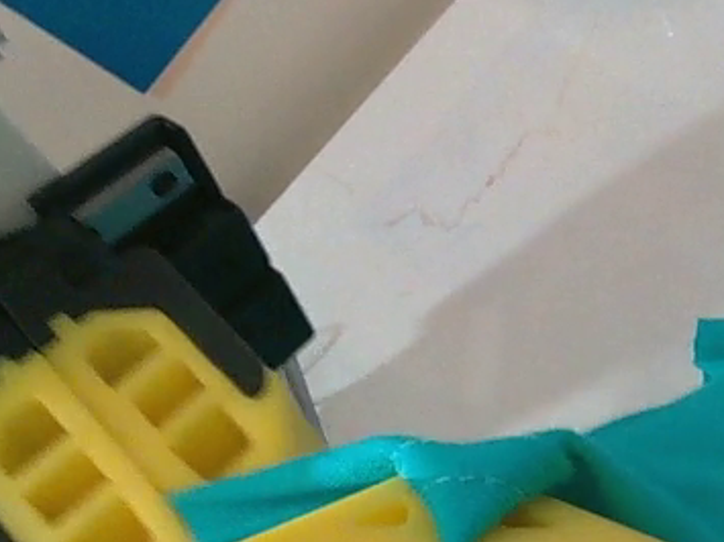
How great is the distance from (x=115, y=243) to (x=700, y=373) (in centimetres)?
28.7

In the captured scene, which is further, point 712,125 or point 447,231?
point 447,231

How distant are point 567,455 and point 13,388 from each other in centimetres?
9.5

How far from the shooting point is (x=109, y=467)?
13.1 cm

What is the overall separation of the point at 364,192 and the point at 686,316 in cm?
30.6

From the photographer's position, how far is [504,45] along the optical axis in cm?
58.2

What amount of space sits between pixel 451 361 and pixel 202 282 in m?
0.315

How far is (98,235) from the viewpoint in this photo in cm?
17.2

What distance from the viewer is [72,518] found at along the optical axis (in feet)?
0.420

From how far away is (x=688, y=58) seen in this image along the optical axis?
1.472 feet

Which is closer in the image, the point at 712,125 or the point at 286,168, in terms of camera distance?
the point at 712,125

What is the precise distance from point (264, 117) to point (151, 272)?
0.615m

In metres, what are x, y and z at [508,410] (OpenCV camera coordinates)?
(0.081, 0.076, 0.437)

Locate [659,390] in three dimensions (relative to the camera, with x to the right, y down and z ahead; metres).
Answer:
(0.143, 0.057, 0.375)

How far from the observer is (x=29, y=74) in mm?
660

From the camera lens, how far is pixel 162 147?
0.177m

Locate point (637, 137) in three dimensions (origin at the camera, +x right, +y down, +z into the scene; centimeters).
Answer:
(16.1, -7.8, 45.2)

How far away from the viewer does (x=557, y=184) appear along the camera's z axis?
1.584ft

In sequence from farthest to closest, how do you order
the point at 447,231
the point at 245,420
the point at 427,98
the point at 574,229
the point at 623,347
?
the point at 427,98
the point at 447,231
the point at 574,229
the point at 623,347
the point at 245,420

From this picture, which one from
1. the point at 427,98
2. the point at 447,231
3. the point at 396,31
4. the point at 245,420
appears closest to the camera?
the point at 245,420

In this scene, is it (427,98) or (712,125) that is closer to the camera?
(712,125)

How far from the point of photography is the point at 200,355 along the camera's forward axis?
0.140m

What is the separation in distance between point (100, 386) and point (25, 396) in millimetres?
12
